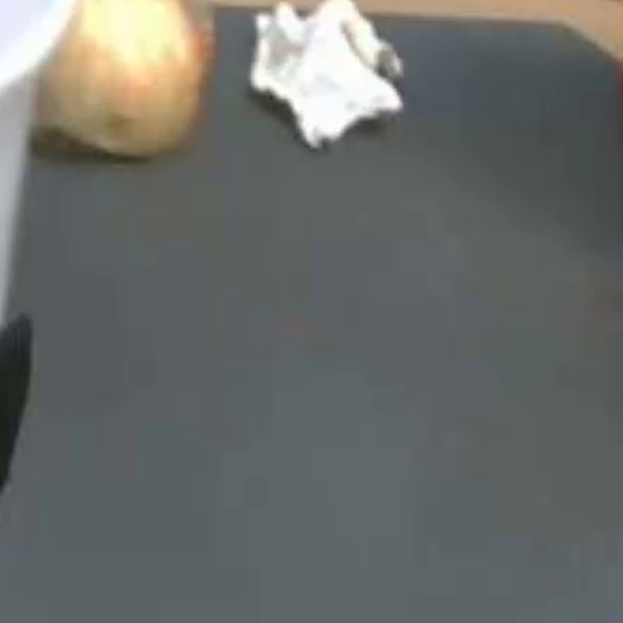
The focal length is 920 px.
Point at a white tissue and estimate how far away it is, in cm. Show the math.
Location: (322, 60)
Edges: (264, 94), (379, 39)
Size in pixels = √((379 − 264)² + (94 − 39)²) = 127 px
True size ≈ 6.3 cm
Depth = focal length × true size / size in pixels = 920 × 6.3 / 127 = 45.6 cm
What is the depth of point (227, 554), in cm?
24.0
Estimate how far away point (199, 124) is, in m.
0.41
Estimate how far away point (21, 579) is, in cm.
22.1
